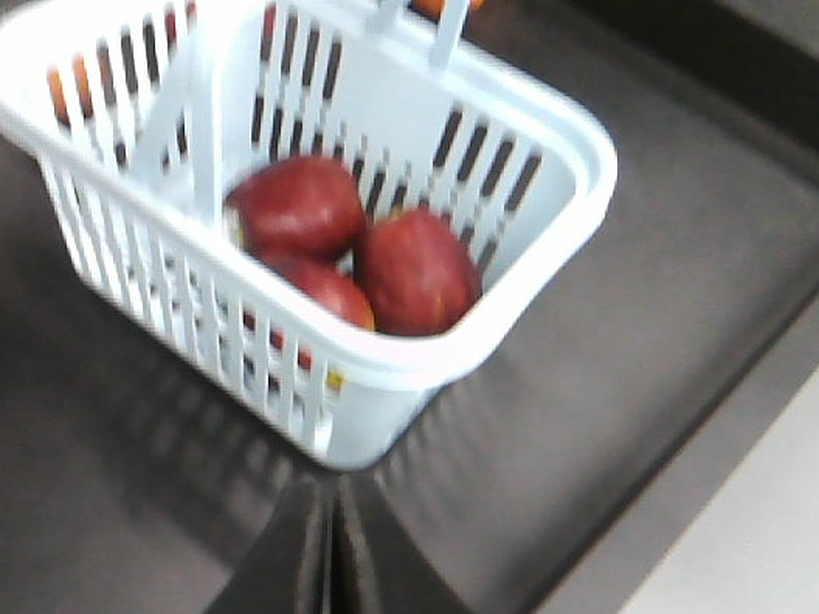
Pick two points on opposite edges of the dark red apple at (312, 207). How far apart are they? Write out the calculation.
Physical size ≈ 7.5 cm
Edge pixels: (243, 238), (355, 189)
Apparent size = sqrt((355 - 243)^2 + (238 - 189)^2) = 122 px
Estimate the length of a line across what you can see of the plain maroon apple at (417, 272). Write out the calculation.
Physical size ≈ 6.0 cm
Edge pixels: (368, 296), (465, 251)
Apparent size = sqrt((465 - 368)^2 + (296 - 251)^2) = 107 px
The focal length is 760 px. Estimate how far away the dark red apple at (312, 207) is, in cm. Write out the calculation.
Distance = focal length * physical size / apparent size = 760 * 7.5 / 122 = 46.7 cm
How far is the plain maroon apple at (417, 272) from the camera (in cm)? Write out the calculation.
Distance = focal length * physical size / apparent size = 760 * 6.0 / 107 = 42.6 cm
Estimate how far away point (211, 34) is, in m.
0.25
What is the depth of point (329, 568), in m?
0.11
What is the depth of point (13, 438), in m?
0.41
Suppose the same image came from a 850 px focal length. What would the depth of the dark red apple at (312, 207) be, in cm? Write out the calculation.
Distance = focal length * physical size / apparent size = 850 * 7.5 / 122 = 52.3 cm
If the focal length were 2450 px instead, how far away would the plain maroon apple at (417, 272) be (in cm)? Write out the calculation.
Distance = focal length * physical size / apparent size = 2450 * 6.0 / 107 = 137.4 cm
